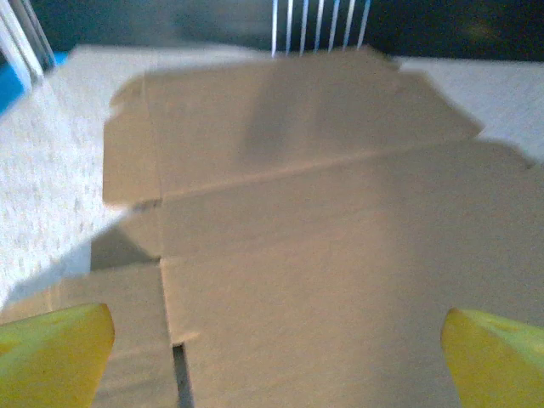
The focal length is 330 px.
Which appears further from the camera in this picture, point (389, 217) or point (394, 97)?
point (394, 97)

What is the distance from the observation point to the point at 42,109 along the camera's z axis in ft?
1.10

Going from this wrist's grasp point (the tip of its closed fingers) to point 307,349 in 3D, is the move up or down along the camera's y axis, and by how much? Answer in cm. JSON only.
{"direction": "down", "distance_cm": 4.5}

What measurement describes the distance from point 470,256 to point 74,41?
512mm

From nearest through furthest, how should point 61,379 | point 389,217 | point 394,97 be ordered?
point 61,379 < point 389,217 < point 394,97

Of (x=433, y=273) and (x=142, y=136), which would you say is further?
(x=142, y=136)

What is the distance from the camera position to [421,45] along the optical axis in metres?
0.42

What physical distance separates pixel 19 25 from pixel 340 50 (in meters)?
0.40

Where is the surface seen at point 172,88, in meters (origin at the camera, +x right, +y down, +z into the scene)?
(-0.111, -0.128, 0.369)

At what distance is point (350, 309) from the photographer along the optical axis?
0.20 meters

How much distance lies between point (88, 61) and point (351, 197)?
37.4 centimetres

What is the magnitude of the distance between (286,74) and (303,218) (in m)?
0.23

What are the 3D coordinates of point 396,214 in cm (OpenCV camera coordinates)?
(9.3, 0.8, 24.7)

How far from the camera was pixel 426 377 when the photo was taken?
170 mm

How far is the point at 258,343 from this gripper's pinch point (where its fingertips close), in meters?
0.10

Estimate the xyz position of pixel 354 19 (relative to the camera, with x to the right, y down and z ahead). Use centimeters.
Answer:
(10.2, -22.6, 40.4)

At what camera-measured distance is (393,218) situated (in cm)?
24.5

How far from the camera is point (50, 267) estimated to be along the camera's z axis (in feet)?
0.69

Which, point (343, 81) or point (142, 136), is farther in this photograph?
point (343, 81)

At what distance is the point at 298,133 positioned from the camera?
12.36 inches

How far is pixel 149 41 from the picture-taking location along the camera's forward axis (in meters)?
0.43

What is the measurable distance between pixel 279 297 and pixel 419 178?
0.527ft

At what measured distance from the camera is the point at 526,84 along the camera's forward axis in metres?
0.40

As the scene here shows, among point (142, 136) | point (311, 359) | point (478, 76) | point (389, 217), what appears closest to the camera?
point (311, 359)

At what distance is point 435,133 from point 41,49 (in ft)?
1.60

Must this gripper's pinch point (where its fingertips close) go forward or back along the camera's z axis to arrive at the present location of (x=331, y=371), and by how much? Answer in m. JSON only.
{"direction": "forward", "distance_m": 0.079}

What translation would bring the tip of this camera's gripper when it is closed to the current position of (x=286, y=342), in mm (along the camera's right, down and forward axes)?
(6, 42, 88)
